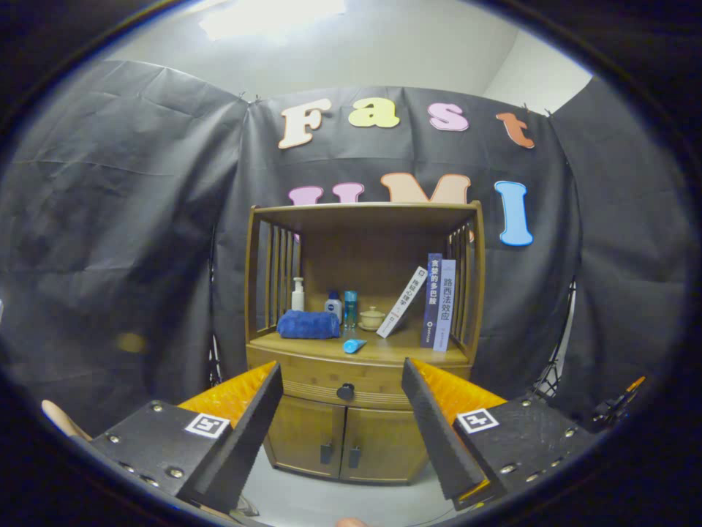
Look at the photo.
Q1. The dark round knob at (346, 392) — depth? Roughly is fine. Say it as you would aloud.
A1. Forty-three centimetres

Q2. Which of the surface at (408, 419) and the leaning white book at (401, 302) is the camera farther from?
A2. The leaning white book at (401, 302)

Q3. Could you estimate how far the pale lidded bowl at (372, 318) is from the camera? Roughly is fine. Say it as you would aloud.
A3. Seventy-two centimetres

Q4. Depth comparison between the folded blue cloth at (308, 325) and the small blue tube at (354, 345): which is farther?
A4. The folded blue cloth

